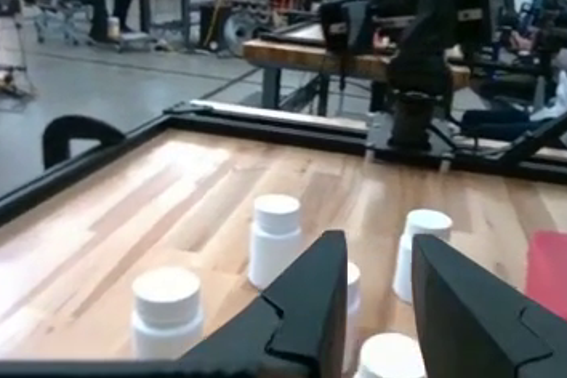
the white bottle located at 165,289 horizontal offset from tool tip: left by 10.7 centimetres
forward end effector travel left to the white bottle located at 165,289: 15.2 centimetres
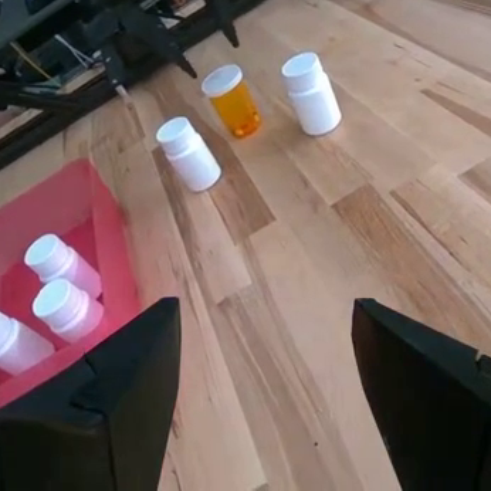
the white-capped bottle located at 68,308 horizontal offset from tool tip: left by 13.3 centimetres
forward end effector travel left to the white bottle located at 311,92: 34.8 centimetres
